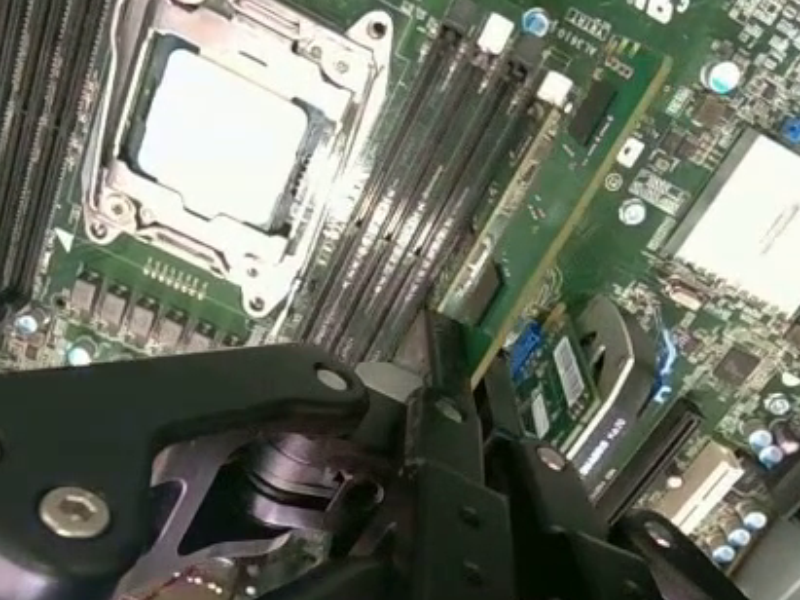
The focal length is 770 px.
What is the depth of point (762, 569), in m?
0.289
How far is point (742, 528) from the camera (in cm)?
28.6
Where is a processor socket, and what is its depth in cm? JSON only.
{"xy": [238, 106], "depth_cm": 22.3}
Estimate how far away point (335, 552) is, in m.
0.111
